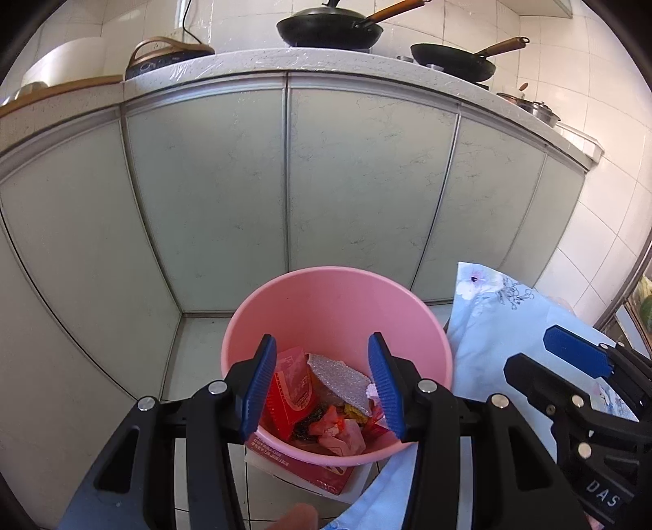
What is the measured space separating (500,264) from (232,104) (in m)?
0.998

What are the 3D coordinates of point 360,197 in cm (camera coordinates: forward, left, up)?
(57.6, -8.6, 18.7)

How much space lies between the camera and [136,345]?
47.3 cm

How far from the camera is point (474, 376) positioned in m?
0.207

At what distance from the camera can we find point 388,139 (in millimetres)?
484

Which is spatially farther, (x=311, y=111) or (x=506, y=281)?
(x=311, y=111)

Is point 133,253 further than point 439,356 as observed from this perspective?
Yes

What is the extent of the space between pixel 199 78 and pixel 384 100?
38.1 centimetres

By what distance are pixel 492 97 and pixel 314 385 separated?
2.383 ft

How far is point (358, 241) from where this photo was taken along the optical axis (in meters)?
0.659

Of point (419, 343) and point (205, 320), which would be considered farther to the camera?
point (205, 320)

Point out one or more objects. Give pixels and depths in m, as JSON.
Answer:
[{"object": "silver foil sheet", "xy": [341, 378], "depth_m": 0.338}, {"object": "pink bucket", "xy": [339, 272], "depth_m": 0.311}, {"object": "light blue floral cloth", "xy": [498, 325], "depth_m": 0.259}, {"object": "red packet", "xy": [290, 387], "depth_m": 0.285}, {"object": "red box", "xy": [310, 473], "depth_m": 0.304}, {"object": "cabinet doors", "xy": [368, 184], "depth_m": 0.555}]

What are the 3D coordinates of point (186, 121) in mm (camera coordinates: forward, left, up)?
(394, 287, 324)

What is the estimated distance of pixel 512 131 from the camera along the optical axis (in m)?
0.458

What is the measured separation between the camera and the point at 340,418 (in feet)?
0.940

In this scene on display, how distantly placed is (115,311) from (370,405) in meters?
0.534

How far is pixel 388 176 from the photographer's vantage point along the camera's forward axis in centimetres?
54.4

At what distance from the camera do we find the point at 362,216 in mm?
611
